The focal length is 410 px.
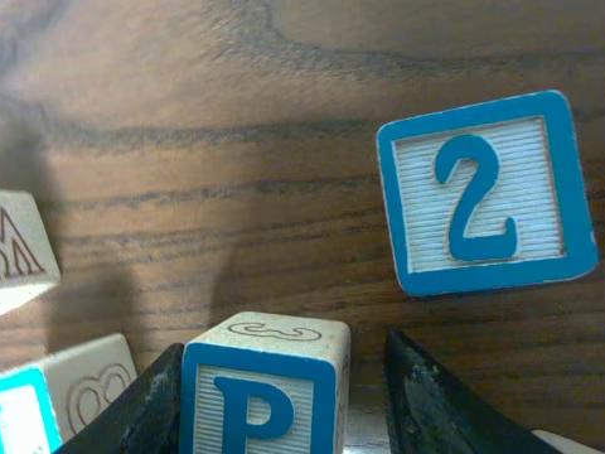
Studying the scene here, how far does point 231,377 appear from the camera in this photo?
75 millimetres

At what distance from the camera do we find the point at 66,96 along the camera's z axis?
0.391ft

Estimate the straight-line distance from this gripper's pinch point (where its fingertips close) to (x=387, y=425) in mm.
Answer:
30

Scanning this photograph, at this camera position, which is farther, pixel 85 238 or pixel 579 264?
pixel 85 238

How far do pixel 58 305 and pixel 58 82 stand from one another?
0.224ft

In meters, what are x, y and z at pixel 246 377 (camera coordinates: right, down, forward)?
(-0.010, 0.028, 0.075)

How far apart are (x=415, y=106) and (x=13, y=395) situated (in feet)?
0.371

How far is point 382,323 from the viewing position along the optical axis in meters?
0.100

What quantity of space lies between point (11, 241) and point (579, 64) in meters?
0.147

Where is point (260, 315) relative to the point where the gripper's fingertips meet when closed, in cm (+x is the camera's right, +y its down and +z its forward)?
(-0.4, -1.2, 0.7)

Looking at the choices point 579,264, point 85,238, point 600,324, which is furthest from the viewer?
point 85,238

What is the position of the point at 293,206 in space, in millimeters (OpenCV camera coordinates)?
(-3, -5, 105)

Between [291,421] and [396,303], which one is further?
[396,303]

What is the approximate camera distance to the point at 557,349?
3.65 inches

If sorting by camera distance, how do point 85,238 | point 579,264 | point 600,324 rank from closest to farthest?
point 579,264, point 600,324, point 85,238

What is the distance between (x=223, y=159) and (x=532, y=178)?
0.237 ft

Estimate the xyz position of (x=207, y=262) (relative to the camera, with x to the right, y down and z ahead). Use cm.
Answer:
(-2.6, 1.0, 10.9)

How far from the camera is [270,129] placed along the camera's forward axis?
0.350ft

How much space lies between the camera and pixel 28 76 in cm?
12.2

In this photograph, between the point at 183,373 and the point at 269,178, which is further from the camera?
the point at 269,178

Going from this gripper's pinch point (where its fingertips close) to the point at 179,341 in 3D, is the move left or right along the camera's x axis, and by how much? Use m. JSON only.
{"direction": "left", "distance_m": 0.028}

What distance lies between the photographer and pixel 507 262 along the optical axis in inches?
2.62

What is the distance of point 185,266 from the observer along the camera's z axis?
11.0cm

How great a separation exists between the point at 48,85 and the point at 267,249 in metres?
0.087

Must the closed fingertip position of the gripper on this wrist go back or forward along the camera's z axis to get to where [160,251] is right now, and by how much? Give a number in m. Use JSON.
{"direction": "forward", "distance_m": 0.017}

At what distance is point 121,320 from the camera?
11.4 centimetres

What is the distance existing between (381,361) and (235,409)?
4.1cm
